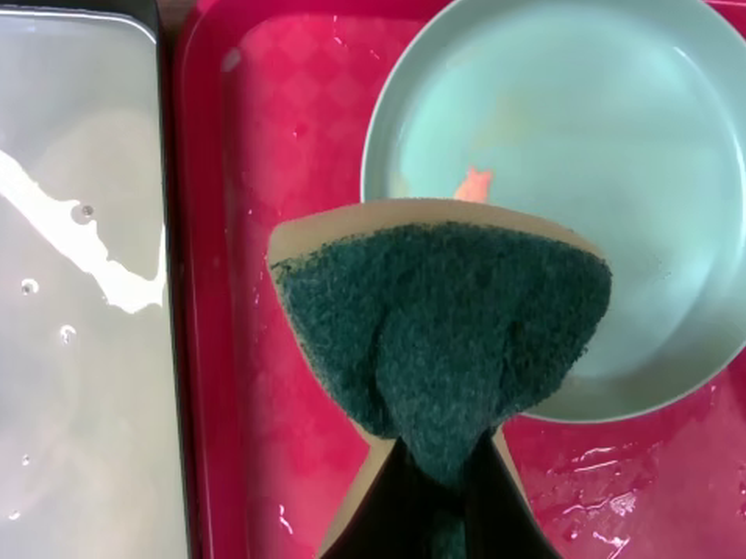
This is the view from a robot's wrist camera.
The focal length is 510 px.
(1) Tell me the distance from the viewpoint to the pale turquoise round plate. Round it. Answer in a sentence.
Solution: The pale turquoise round plate appears at a camera distance of 22 cm.
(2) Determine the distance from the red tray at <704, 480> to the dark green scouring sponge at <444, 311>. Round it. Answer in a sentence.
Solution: The estimated distance from the dark green scouring sponge at <444, 311> to the red tray at <704, 480> is 24 cm.
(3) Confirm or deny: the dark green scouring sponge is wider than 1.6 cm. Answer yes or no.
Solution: Yes
